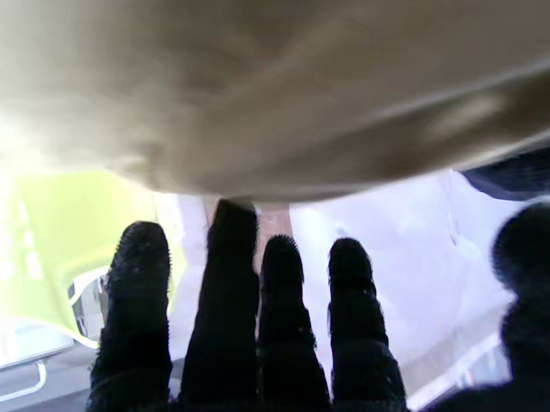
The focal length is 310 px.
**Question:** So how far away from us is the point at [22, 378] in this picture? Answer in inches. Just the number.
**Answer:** 16.1

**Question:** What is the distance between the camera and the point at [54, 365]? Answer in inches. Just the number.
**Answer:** 16.6

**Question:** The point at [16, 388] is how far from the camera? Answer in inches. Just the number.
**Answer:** 15.9

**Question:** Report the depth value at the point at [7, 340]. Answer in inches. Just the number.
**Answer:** 16.2

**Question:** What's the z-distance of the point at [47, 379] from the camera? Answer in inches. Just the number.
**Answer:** 16.4

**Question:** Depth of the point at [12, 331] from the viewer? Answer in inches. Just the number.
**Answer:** 16.3

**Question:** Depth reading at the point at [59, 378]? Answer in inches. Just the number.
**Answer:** 16.6

